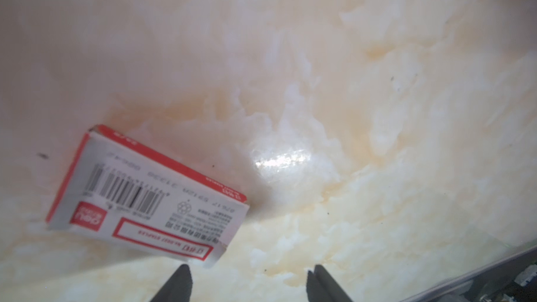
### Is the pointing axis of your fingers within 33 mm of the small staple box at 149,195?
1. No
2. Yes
1

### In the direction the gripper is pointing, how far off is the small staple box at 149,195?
0.6 cm

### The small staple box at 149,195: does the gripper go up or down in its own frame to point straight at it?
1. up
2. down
1

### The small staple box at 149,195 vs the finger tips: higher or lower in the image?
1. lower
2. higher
2

